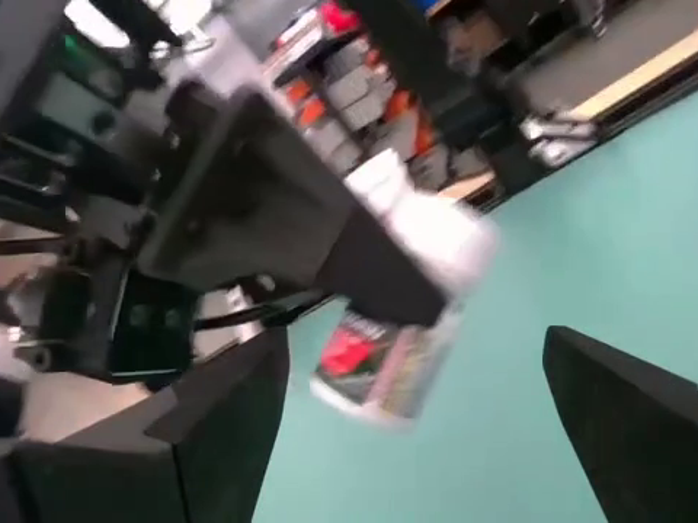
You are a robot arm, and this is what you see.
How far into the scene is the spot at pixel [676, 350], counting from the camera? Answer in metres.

0.256 m.

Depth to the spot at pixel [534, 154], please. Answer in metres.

0.489 m.

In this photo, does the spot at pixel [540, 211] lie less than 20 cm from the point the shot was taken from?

No.

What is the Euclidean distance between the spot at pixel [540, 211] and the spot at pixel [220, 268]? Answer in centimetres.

40.1 cm.

